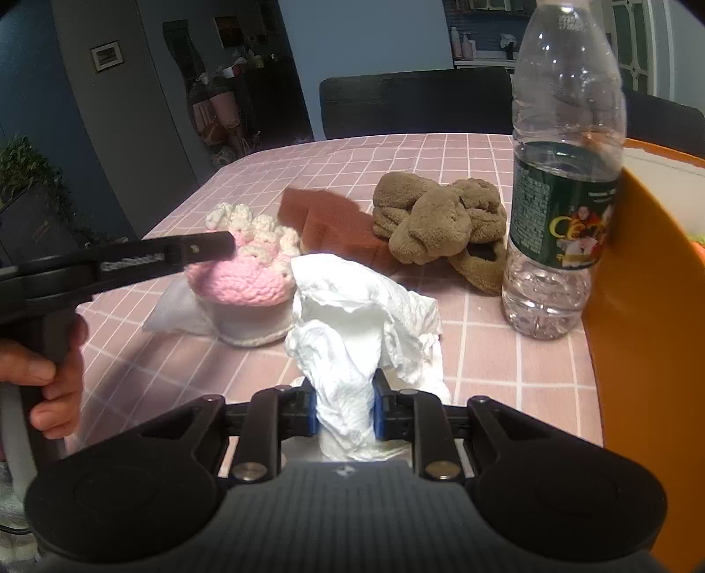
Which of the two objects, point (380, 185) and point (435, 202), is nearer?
point (435, 202)

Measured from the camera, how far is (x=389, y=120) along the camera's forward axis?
58.8 centimetres

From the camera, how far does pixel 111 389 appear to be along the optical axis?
235mm

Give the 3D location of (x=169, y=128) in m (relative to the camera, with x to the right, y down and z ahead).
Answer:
(-1.373, -1.301, 2.036)

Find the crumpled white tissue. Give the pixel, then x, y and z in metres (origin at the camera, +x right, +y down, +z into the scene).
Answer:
(357, 318), at (0.004, 0.009, 0.148)

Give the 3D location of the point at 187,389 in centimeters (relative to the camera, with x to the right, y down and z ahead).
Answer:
(-12.1, 6.8, 22.3)

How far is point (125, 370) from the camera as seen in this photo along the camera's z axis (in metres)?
0.251

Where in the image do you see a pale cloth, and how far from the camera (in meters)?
(176, 308), 0.293 meters

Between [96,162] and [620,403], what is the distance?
242.0 cm

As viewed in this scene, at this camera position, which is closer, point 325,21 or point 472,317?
point 472,317

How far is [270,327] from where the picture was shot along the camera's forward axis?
227 millimetres

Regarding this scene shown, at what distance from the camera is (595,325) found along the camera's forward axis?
0.169m

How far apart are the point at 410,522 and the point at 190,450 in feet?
0.164

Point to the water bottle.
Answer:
(560, 185)

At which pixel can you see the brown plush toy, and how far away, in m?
(440, 220), 0.202 m

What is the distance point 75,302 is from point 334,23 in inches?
76.34

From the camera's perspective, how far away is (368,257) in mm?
251

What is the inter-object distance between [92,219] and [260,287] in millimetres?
2088

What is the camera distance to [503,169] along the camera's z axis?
0.387 m

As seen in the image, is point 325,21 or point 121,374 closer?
point 121,374

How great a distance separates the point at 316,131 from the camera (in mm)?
1900

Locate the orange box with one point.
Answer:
(643, 308)
